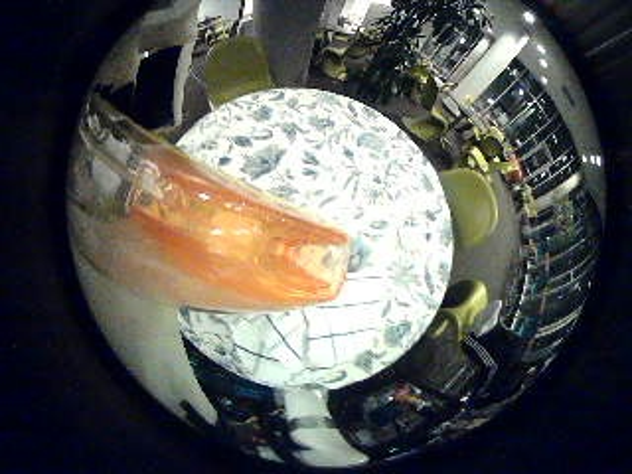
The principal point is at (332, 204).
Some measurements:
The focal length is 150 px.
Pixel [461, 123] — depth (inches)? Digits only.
105.2
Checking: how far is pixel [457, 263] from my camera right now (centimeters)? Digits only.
137.9
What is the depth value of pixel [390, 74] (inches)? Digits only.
46.3
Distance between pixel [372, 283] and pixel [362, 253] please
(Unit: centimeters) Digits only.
7.0
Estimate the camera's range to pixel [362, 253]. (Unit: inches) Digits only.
12.9
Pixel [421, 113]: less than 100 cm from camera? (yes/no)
no
